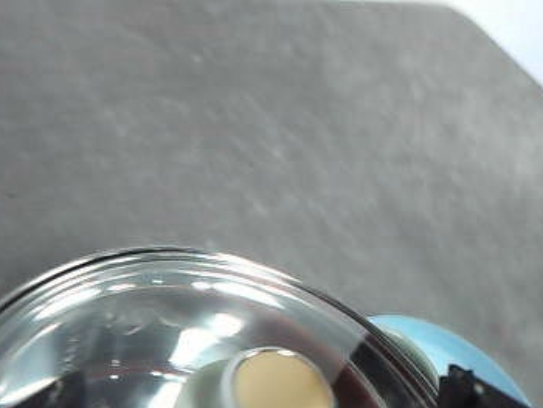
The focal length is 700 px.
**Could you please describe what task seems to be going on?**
The robot seems to be picking up or placing a clear lid with a knob, though the photo doesn't show which.

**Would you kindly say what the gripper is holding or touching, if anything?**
Unclear, but a glass lid is near it.

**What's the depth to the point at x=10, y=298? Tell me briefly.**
Around 0.302 m.

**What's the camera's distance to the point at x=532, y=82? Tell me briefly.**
Looks like 1.036 m.

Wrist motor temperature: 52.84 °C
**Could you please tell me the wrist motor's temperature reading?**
The wrist motor's temperature reading is 52.84 °C.

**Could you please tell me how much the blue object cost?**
The photo can't show that.

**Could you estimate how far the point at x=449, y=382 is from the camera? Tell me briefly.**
I'd estimate 0.128 m.

